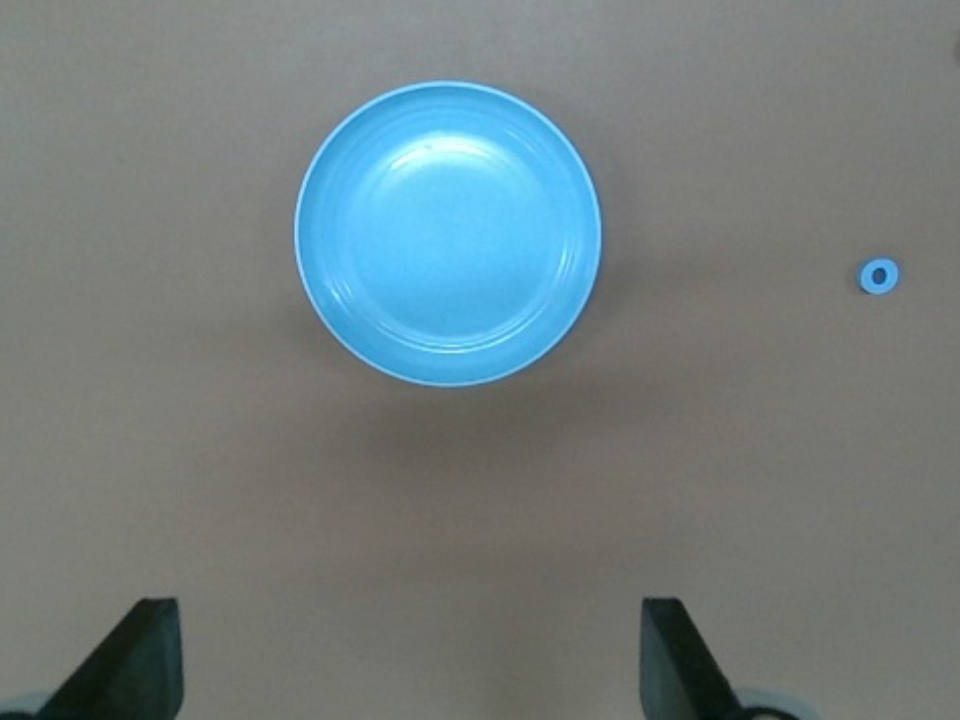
How far in the gripper's pointing direction does the blue plate at (448, 208) lie beyond the fingertips?

approx. 36.1 centimeters

How far must the arm move sideways so the gripper is aligned with the blue plate at (448, 208)?

right: 0.1 centimeters

Estimate the vertical offset, in the gripper frame, from the end-effector axis to the blue plate at (448, 208).

up: 10.4 centimeters

